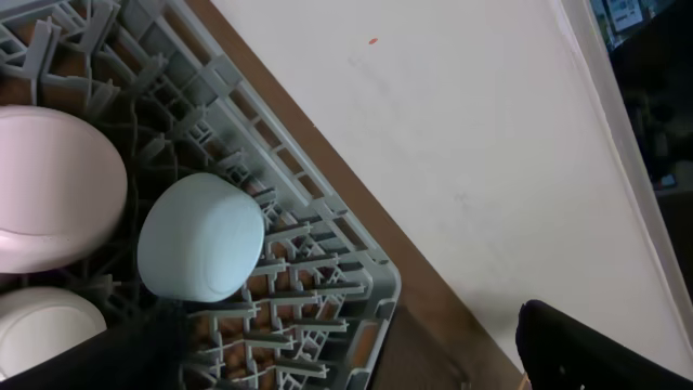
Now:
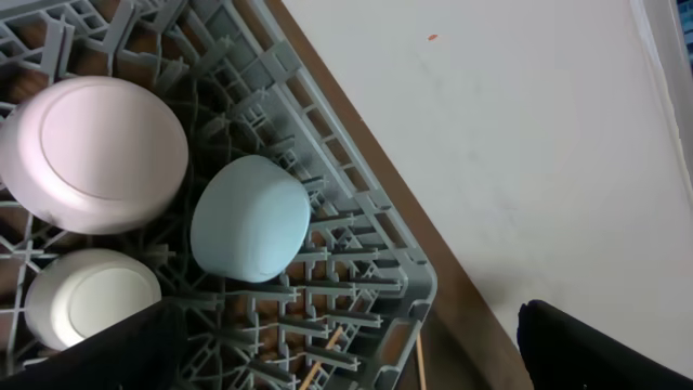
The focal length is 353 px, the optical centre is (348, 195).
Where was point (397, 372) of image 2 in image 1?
[368, 373]
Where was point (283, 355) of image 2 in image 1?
[251, 372]
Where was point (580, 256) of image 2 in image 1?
[534, 239]
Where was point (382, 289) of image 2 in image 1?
[348, 293]
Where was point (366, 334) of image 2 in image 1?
[336, 339]
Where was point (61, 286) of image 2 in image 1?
out of view
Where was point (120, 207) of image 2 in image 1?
[56, 241]
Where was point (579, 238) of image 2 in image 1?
[531, 223]
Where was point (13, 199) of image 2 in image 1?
out of view
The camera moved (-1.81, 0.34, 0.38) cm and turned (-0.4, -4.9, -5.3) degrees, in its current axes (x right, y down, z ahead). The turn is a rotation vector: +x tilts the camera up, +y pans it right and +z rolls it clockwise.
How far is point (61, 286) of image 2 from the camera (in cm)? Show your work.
Same point in image 1: out of view, so can't triangulate
Depth ≈ 20.4 cm
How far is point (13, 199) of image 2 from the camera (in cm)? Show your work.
Same point in image 1: out of view, so can't triangulate
Depth ≈ 25.9 cm
